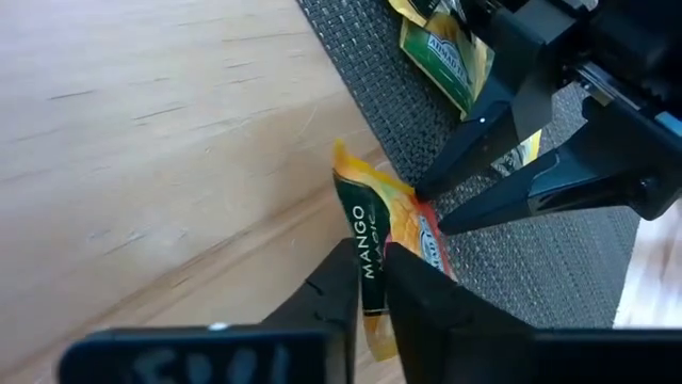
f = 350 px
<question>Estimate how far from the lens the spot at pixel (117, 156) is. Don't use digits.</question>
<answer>Nine centimetres</answer>
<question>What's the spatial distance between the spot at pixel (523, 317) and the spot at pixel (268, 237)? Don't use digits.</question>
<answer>Seventeen centimetres</answer>
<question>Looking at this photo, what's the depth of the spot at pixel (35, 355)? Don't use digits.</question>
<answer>Eight centimetres</answer>
